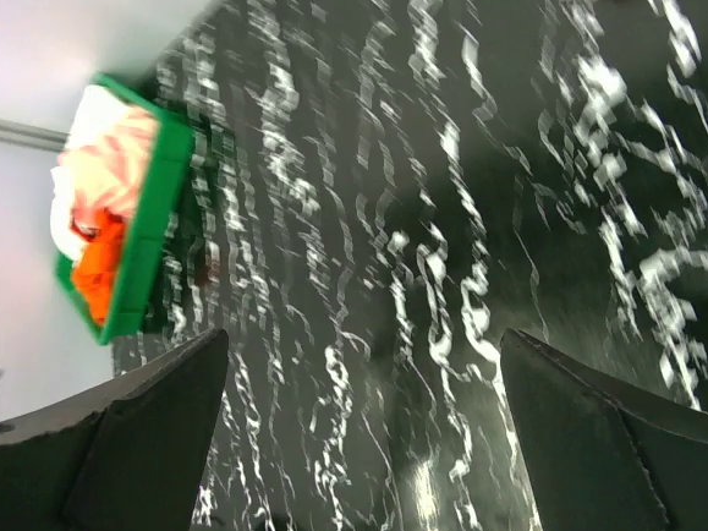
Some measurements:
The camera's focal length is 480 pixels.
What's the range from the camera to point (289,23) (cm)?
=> Around 57.0 centimetres.
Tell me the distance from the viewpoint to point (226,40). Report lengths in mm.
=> 652 millimetres from the camera.
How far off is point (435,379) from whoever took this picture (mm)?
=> 421 millimetres, roughly.
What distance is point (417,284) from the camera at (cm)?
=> I'd say 43.7 centimetres.
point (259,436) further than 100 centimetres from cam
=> No
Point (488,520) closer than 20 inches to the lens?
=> Yes
